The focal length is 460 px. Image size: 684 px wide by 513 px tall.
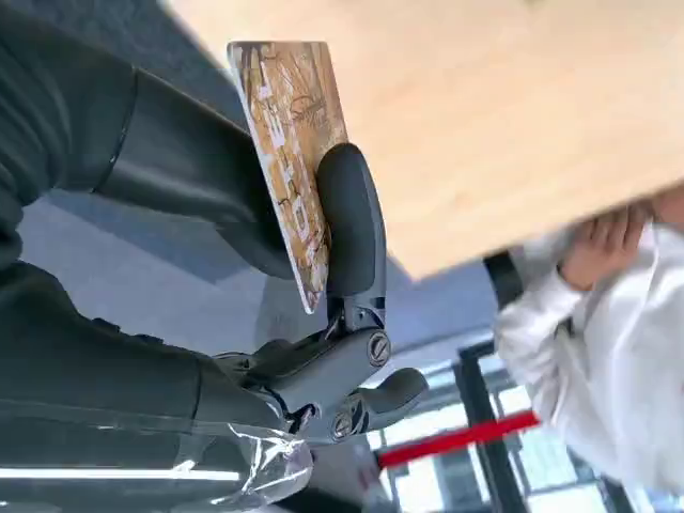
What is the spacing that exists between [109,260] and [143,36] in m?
0.960

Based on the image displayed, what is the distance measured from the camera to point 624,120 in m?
0.389

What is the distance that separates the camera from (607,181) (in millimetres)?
468

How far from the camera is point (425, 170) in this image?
401mm

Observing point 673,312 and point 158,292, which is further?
point 158,292

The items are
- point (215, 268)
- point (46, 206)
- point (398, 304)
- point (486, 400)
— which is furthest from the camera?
point (486, 400)

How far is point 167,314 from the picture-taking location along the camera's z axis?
217.9 centimetres

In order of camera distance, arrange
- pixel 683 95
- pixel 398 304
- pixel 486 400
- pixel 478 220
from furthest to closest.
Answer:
pixel 486 400 > pixel 398 304 > pixel 478 220 > pixel 683 95

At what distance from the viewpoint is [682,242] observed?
772 millimetres

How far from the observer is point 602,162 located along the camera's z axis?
439mm

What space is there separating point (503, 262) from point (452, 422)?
2.938 metres

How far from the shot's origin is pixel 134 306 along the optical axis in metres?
2.056

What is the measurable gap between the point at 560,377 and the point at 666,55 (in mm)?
692

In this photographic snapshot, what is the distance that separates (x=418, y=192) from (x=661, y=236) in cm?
59.2

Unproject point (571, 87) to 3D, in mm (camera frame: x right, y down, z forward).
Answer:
(172, -127, 345)

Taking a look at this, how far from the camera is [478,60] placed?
30.8 cm

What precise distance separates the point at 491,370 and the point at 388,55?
3489 mm

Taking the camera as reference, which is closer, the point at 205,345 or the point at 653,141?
the point at 653,141

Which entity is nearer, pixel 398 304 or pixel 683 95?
pixel 683 95

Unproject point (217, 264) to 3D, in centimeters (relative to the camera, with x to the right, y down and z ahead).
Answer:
(-50.2, 3.3, 187.2)

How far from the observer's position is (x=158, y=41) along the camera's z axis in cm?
104.5

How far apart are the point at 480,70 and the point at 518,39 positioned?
2.9 centimetres

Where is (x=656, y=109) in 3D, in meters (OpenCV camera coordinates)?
(0.265, -0.124, 0.384)
